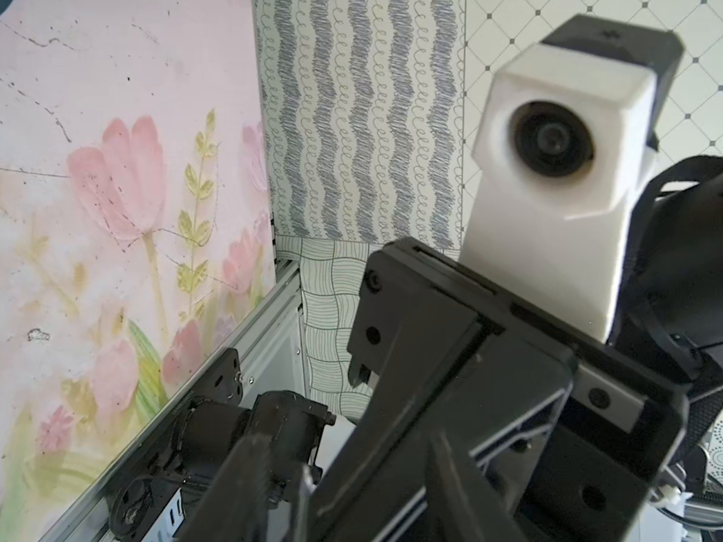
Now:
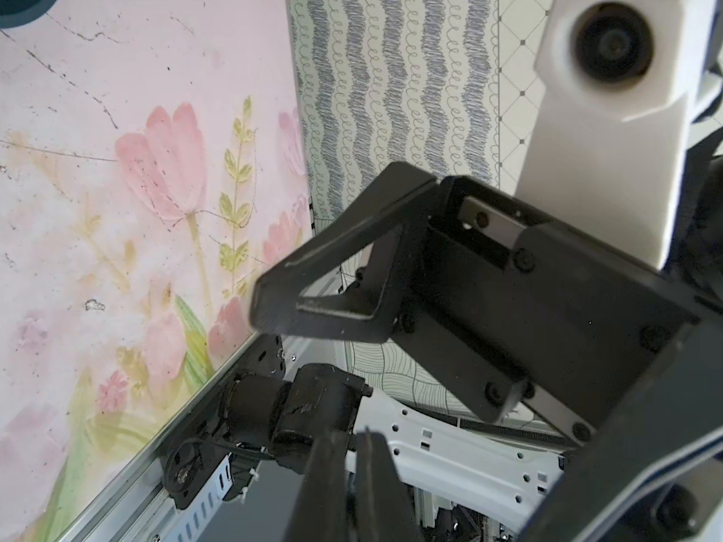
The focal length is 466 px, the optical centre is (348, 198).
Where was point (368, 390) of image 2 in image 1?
[331, 418]
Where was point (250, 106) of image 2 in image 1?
[213, 120]
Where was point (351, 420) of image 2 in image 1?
[313, 451]
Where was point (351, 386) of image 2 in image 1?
[313, 415]
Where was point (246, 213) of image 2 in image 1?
[206, 231]
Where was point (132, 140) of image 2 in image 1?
[86, 155]
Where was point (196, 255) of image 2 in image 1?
[152, 276]
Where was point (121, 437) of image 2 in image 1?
[63, 478]
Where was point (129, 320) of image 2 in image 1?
[77, 349]
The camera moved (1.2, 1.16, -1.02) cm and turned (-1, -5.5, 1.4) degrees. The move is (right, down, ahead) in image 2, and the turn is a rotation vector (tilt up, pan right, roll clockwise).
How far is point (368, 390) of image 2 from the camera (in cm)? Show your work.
Same point in image 1: (331, 418)
Lens distortion: small, but non-square pixels can throw off triangulation
Depth by eye ≈ 44.5 cm
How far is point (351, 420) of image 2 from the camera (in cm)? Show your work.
Same point in image 1: (313, 451)
Lens distortion: small, but non-square pixels can throw off triangulation
Depth by eye ≈ 43.4 cm
